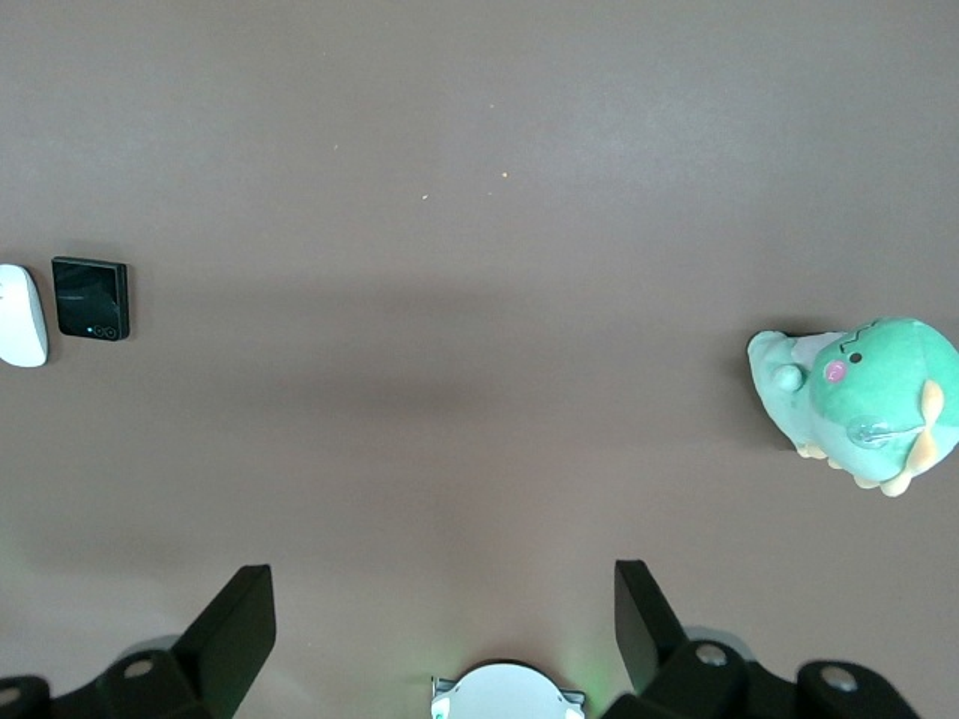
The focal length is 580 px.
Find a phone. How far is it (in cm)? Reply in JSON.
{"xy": [90, 297], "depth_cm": 60.6}
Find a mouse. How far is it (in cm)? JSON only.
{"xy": [18, 315], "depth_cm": 61.2}
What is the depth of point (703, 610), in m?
0.67
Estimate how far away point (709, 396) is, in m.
0.60
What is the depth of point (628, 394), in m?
0.60
